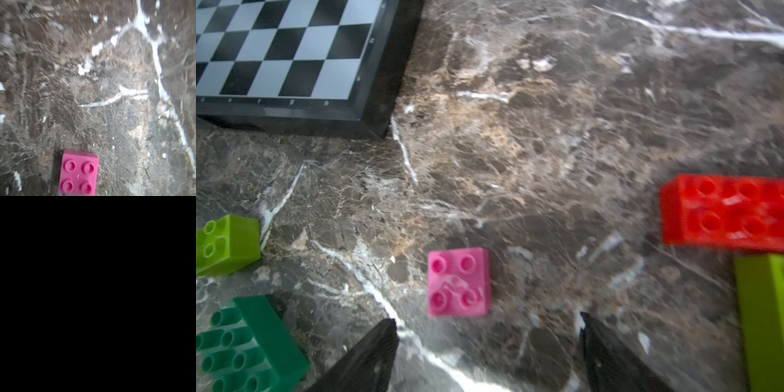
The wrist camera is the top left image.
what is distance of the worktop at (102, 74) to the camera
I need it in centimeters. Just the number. 15.9
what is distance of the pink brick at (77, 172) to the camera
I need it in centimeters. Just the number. 13.7
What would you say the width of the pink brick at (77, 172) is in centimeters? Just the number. 3.2
